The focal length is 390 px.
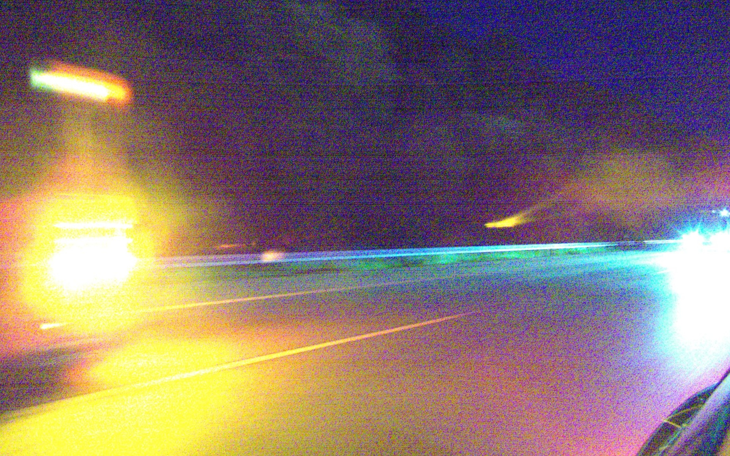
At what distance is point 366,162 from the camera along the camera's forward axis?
2372 centimetres

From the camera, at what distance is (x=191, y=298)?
28.2 feet

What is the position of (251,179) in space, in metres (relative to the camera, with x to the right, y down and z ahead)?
(-4.67, -1.92, 16.09)

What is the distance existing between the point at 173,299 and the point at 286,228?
27.2 feet

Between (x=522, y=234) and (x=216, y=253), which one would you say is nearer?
(x=216, y=253)

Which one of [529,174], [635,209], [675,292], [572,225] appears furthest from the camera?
[635,209]

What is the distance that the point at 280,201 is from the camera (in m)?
16.1

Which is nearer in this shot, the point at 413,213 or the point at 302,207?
the point at 302,207

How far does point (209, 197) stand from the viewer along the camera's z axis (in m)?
14.9

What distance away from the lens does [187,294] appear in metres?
8.96

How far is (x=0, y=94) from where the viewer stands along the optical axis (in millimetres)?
4857

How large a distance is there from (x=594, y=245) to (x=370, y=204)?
66.8 ft

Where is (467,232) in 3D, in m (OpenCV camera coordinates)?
(6.61, 0.30, 25.42)

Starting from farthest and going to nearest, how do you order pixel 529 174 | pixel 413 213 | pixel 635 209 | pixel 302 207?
1. pixel 635 209
2. pixel 529 174
3. pixel 413 213
4. pixel 302 207

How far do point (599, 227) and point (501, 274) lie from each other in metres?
31.5

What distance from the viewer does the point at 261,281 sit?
448 inches

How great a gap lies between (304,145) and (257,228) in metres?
9.04

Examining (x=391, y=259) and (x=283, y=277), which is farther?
(x=391, y=259)

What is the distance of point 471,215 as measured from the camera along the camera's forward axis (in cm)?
2907

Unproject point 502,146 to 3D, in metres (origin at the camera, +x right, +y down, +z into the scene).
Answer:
(14.15, -8.18, 40.83)

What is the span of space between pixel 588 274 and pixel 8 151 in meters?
15.3

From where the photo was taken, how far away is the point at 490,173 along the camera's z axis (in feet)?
109

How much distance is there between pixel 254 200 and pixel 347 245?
4.51 m
